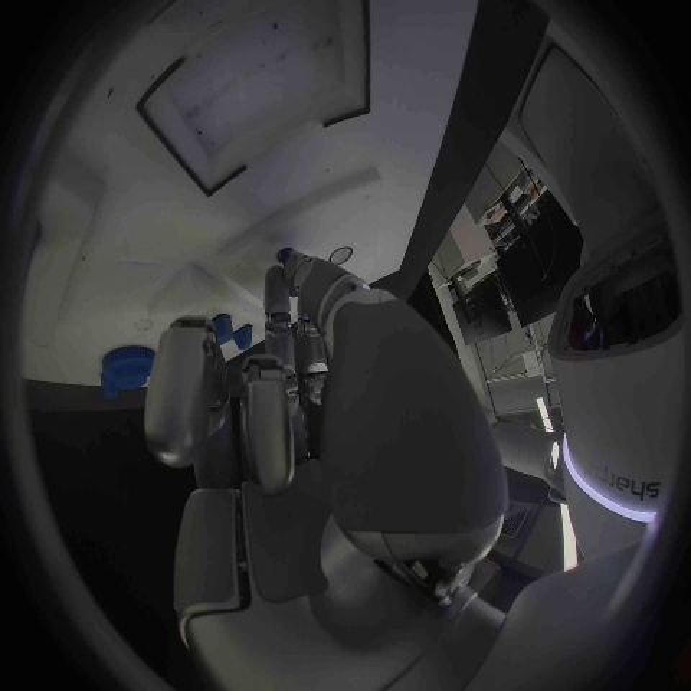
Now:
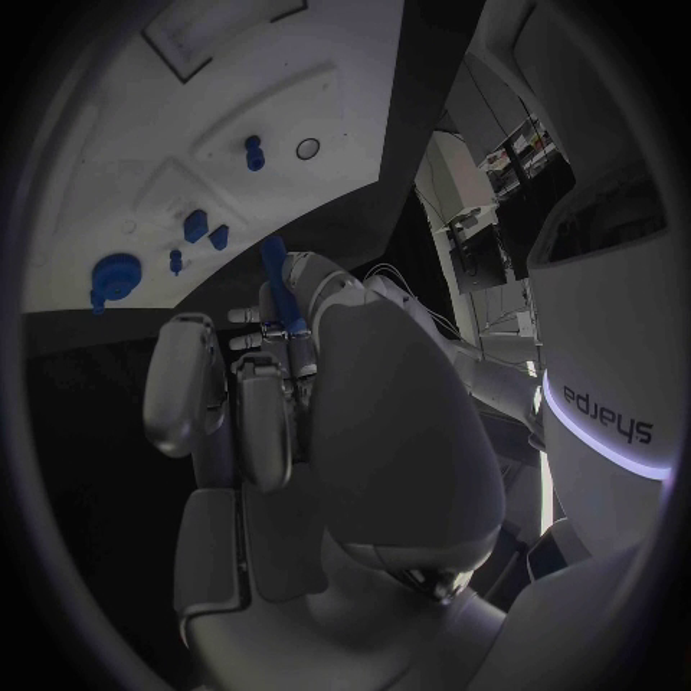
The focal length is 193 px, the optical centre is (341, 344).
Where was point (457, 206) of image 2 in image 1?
[458, 262]
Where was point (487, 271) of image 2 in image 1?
[491, 321]
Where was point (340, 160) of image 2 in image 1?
[368, 260]
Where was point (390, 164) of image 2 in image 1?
[412, 255]
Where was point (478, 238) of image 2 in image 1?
[480, 288]
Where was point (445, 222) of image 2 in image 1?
[447, 277]
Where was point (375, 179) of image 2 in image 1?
[396, 269]
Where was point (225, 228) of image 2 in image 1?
[249, 327]
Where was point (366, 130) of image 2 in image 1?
[396, 230]
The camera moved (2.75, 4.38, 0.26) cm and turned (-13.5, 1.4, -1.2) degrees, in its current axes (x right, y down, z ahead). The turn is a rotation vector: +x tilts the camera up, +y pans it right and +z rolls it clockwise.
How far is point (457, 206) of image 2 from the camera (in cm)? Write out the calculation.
Match in image 1: (458, 262)
Lens distortion: too large to triangulate
Depth ~ 112.9 cm
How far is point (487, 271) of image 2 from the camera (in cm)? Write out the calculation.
Match in image 1: (491, 321)
Lens distortion: too large to triangulate
Depth ~ 119.3 cm
